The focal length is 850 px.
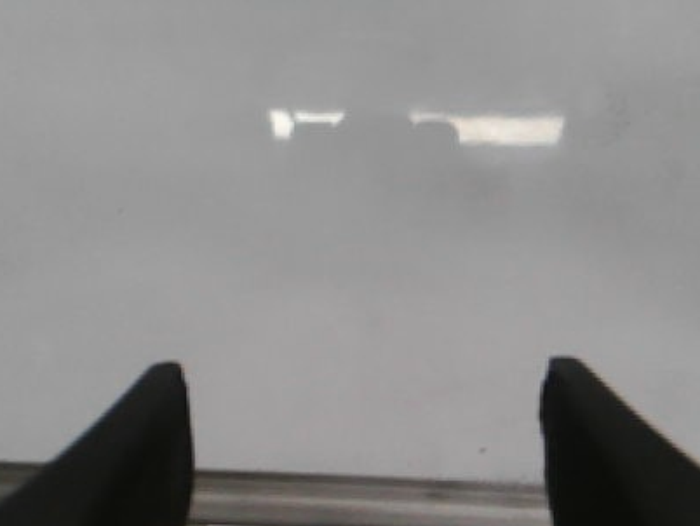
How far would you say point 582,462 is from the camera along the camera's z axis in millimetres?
98

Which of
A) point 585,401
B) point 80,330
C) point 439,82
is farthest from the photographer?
point 80,330

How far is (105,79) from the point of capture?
0.273m

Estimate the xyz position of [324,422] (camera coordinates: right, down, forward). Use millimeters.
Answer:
(-9, 54, 300)

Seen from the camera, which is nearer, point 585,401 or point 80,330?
point 585,401

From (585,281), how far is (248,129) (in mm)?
123

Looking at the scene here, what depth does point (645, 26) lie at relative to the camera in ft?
0.867

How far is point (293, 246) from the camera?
0.285 meters

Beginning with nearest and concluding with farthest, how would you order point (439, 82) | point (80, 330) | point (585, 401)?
point (585, 401) < point (439, 82) < point (80, 330)

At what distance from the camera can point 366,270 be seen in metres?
0.286

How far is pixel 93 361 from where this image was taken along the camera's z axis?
0.973 ft

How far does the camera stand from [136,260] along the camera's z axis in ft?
0.943

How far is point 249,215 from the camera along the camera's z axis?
0.283 meters

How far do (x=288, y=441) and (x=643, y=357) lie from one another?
125 mm

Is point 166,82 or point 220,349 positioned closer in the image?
point 166,82

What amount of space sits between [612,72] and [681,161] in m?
0.037

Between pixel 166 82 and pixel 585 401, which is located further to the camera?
pixel 166 82

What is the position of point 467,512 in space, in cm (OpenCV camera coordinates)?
(4.1, 8.6, 30.5)

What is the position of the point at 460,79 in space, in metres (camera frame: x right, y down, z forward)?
(0.036, -0.059, 0.270)

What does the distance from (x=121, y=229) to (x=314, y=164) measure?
68 mm

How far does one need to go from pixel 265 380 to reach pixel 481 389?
7.4cm

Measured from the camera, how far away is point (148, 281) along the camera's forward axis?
289mm

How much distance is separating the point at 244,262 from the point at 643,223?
0.436ft
